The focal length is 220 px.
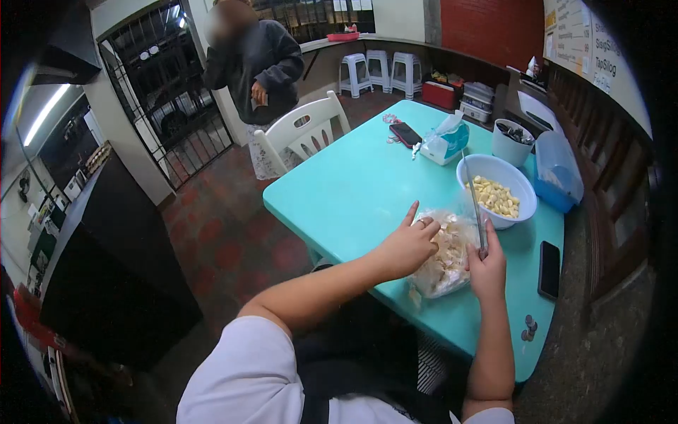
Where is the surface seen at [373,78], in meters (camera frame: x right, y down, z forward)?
(0.591, -2.000, 2.615)

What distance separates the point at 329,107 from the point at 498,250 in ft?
2.806

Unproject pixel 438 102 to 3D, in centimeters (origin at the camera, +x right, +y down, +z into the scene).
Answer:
(133.2, -144.7, 219.2)

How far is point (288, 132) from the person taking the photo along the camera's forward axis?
0.798m

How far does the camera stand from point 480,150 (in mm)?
649

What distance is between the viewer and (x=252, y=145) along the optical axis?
1130 mm

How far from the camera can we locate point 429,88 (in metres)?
2.109

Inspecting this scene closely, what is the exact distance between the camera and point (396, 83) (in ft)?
8.354

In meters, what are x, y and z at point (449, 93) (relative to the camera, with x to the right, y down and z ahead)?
(1.387, -1.469, 1.962)

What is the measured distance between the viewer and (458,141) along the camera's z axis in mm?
618

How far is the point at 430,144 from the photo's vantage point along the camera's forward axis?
0.634m

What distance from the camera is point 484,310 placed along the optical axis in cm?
25.6

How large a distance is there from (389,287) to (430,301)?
92 mm

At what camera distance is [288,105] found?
92.9 cm

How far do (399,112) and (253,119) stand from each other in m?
0.712
